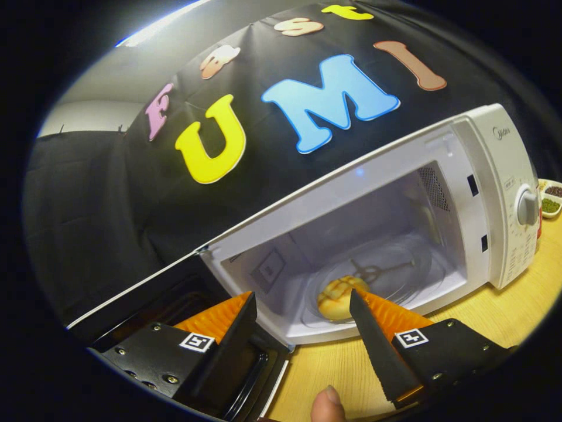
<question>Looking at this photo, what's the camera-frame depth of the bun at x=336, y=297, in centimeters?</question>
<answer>20.5 centimeters</answer>
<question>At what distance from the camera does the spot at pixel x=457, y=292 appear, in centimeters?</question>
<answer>13.5 centimeters</answer>
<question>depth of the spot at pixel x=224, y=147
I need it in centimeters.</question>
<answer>57.9 centimeters</answer>
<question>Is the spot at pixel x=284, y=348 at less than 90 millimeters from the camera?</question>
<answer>no</answer>
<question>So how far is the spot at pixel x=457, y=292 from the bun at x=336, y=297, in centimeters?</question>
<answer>16.1 centimeters</answer>
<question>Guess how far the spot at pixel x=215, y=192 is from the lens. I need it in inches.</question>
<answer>24.4 inches</answer>
